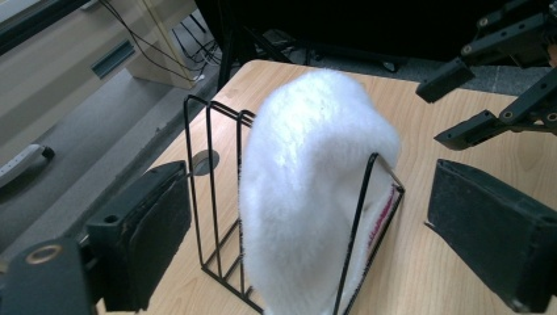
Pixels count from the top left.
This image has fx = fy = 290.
Q: Of the hat near (309, 177) and the point at (491, 250), which is a longer way from the camera? Return JSON.
A: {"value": "hat near (309, 177)"}
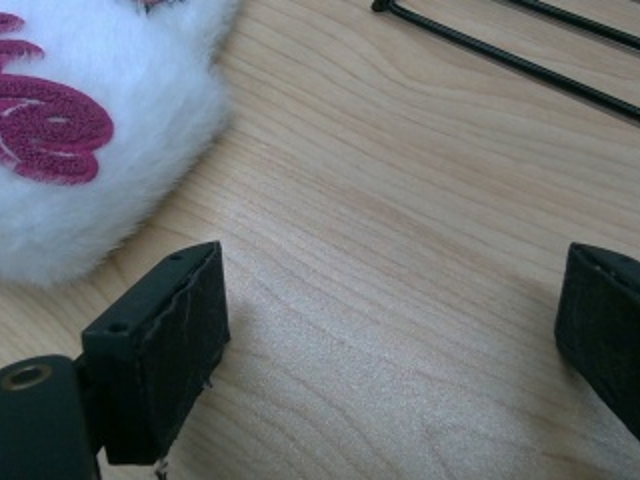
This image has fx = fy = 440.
Q: Of the white beanie near (51, 151) and the point at (155, 393), which is a longer way from the camera? Return JSON.
A: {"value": "white beanie near (51, 151)"}
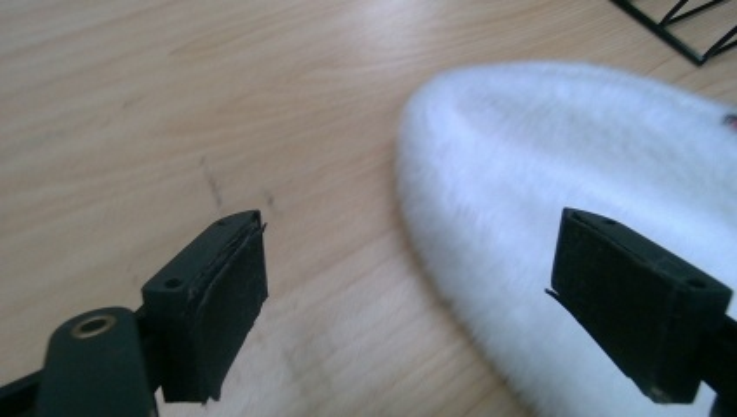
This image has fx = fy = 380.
Q: Of the point at (661, 46) and the beanie near (557, 174), which is a longer way from the camera? Return JSON.
A: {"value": "point at (661, 46)"}
